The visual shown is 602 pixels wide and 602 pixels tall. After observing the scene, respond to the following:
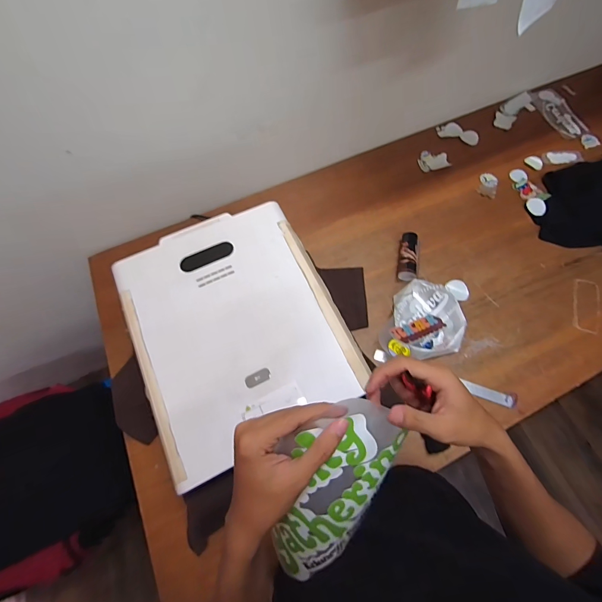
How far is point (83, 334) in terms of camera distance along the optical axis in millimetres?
1931

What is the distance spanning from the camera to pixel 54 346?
1850 mm

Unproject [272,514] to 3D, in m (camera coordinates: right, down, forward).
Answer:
(-0.022, 0.179, 0.292)

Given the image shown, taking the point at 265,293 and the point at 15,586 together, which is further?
the point at 15,586

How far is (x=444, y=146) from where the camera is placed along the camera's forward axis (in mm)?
1076

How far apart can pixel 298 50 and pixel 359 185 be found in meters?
0.39

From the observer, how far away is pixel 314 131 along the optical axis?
40.71 inches

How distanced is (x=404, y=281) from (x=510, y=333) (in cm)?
29.9

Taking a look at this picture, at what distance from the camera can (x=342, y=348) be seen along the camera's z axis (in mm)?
680

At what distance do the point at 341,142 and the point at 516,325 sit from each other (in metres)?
0.75

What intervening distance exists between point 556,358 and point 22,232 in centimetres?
207.2

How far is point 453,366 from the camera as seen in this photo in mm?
806

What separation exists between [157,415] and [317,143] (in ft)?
2.90

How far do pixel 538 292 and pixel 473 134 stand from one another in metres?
0.59

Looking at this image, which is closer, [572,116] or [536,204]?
[536,204]

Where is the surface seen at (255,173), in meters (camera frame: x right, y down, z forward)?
(-0.147, -0.426, 1.120)

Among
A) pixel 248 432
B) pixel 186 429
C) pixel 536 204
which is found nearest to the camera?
pixel 248 432

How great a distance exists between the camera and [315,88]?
3.085ft

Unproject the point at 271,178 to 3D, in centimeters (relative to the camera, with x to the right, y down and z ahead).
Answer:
(-9.3, -41.4, 113.3)

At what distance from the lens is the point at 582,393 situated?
1.48m

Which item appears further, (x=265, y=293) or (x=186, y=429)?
(x=265, y=293)

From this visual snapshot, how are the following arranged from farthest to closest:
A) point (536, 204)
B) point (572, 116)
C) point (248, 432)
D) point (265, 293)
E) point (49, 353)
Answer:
point (49, 353) → point (572, 116) → point (536, 204) → point (265, 293) → point (248, 432)

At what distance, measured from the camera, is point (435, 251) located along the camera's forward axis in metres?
0.91
